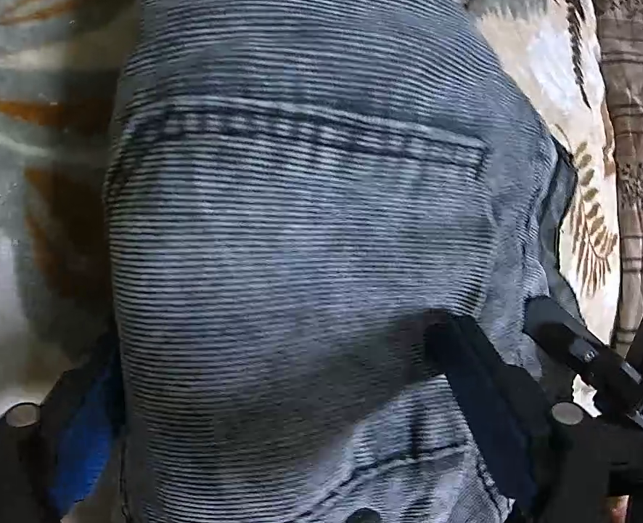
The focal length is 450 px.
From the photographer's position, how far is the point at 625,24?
440mm

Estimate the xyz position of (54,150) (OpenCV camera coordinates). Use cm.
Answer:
(-7.3, -2.9, 10.4)

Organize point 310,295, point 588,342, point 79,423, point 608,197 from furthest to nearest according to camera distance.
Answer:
point 608,197 > point 588,342 > point 310,295 > point 79,423

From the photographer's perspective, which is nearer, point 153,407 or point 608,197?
point 153,407

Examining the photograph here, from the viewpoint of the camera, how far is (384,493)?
0.106 m

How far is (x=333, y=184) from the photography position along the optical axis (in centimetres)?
9.6

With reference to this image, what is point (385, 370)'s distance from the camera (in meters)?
0.107

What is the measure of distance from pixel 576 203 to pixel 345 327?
33.0cm

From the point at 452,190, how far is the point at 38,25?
0.129 metres

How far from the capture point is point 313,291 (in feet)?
0.314

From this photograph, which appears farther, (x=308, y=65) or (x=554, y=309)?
(x=554, y=309)

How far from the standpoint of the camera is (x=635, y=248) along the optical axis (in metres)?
0.428

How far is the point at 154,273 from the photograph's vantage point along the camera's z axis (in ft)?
0.266

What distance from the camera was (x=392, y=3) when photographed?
0.323 feet

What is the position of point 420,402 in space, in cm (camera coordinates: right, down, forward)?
(2.6, 3.8, 11.3)

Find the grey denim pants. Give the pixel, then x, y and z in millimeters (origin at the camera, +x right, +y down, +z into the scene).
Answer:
(305, 192), at (-3, -14, 93)

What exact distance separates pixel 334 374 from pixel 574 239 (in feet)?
1.044

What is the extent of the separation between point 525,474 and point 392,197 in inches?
2.71
